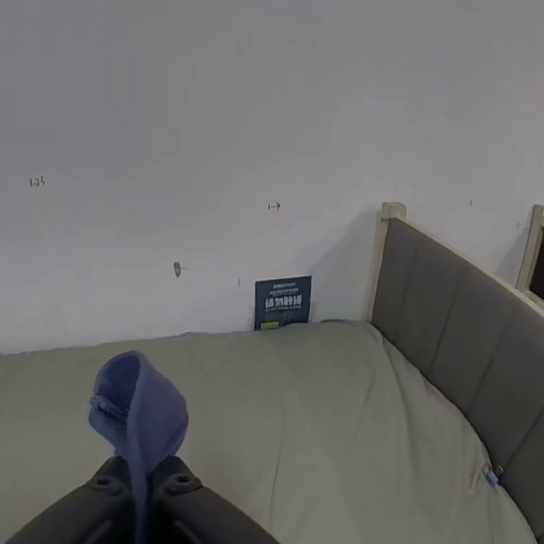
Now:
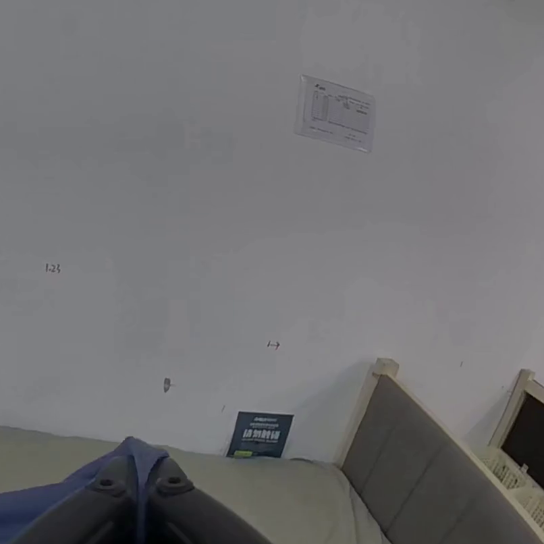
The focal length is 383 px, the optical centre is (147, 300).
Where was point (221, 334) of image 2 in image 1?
[218, 206]
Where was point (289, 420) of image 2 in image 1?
[308, 281]
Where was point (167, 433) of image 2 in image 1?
[191, 318]
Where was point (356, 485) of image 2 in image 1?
[388, 335]
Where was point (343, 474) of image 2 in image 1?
[373, 327]
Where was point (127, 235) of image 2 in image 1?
[100, 129]
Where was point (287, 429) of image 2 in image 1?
[308, 291]
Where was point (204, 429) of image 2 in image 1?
[225, 306]
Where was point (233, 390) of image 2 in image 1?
[243, 260]
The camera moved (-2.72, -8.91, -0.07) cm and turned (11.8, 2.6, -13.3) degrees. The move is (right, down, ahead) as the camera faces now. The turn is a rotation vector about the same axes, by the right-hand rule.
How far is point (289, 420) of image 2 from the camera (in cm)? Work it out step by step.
Same point in image 1: (308, 281)
Lens distortion: too large to triangulate
Depth by eye ≈ 107.1 cm
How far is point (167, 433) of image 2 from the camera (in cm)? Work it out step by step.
Same point in image 1: (191, 318)
Lens distortion: too large to triangulate
Depth by eye ≈ 108.5 cm
